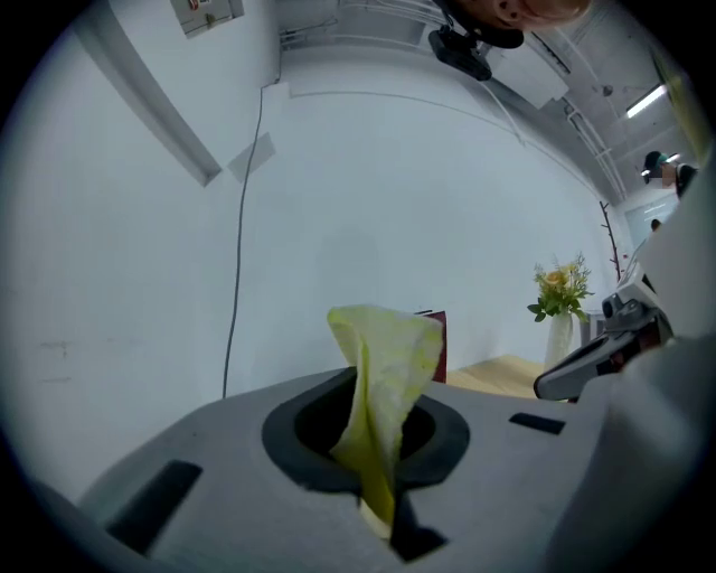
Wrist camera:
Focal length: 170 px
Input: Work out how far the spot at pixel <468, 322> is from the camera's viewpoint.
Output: approx. 52.1 cm
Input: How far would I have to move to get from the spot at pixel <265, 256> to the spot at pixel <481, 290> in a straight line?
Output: approx. 74.7 cm
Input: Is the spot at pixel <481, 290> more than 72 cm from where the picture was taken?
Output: no
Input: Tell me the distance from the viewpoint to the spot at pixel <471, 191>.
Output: approx. 59.5 cm
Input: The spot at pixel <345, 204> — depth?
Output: approx. 53.2 cm
